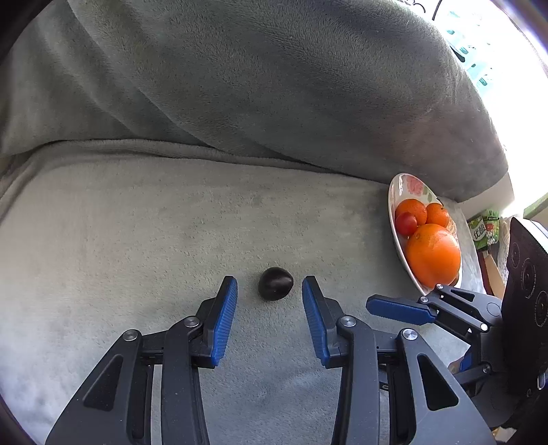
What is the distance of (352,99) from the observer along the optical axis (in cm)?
12.2

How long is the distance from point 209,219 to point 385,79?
16.4 cm

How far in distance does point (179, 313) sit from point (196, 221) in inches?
2.68

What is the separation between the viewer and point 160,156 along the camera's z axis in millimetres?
162

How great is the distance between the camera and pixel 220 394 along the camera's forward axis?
0.104 metres

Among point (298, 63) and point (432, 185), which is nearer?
point (298, 63)

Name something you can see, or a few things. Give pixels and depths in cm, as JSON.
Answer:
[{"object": "thick grey blanket", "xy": [274, 86], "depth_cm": 11.6}, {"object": "plate", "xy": [401, 192], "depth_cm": 22.7}]

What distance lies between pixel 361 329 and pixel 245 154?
0.555 ft

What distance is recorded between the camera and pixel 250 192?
0.176 m

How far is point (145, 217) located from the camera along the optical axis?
0.137m

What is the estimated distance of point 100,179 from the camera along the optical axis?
0.437 feet

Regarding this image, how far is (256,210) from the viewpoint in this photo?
0.171 meters

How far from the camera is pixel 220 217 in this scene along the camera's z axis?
15.9 centimetres

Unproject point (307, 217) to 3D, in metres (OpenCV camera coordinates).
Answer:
(0.033, -0.008, 0.185)

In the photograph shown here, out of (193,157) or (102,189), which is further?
(193,157)

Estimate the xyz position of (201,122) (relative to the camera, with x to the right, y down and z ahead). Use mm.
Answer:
(-53, -81, 142)

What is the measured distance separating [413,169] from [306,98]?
0.686 feet

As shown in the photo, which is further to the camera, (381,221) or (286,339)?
(381,221)
